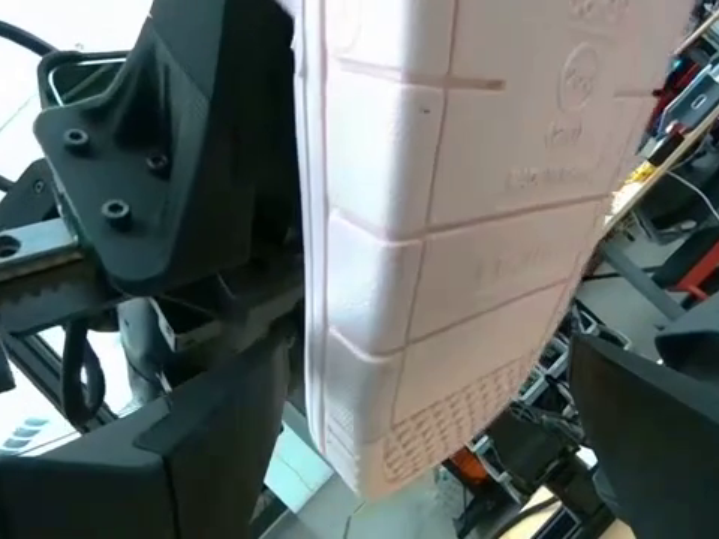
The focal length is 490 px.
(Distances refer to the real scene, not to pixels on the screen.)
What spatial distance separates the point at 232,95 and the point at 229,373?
0.050 metres

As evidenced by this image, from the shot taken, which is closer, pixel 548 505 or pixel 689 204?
pixel 548 505

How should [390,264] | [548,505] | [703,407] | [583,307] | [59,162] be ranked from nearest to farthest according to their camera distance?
1. [703,407]
2. [390,264]
3. [59,162]
4. [548,505]
5. [583,307]

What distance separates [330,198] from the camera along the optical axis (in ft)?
0.303

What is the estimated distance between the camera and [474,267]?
10.2 centimetres

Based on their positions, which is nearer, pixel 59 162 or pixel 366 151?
pixel 366 151

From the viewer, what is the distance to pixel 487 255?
0.103 m

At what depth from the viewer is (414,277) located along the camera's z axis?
93 millimetres

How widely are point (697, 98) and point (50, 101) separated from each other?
268.7 centimetres

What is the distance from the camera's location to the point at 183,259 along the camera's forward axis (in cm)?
10.4

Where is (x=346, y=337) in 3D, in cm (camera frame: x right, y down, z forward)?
(-0.3, 1.5, 10.3)

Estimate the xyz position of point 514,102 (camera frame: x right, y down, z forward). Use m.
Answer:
(0.028, -0.030, 0.086)

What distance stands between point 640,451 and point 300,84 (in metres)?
0.085

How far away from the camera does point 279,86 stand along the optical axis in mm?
94

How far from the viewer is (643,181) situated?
6.976ft

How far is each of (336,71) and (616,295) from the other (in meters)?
3.687

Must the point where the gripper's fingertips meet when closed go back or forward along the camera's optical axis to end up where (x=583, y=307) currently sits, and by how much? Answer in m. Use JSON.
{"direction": "forward", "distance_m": 2.087}

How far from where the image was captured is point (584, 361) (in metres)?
0.096

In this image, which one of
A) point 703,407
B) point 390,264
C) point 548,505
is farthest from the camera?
point 548,505

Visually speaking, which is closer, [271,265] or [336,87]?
[336,87]

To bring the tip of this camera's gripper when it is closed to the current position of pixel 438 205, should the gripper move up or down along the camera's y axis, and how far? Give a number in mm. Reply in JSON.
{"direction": "up", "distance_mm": 31}

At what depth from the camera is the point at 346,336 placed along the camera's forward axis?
0.103m

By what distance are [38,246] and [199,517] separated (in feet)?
0.246

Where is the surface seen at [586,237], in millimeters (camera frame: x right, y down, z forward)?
(59, -8, 124)

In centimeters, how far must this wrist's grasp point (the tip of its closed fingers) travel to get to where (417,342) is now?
0.7

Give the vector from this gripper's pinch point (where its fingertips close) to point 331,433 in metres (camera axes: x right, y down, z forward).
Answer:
(-0.022, 0.022, 0.015)

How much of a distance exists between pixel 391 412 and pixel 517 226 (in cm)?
5.1
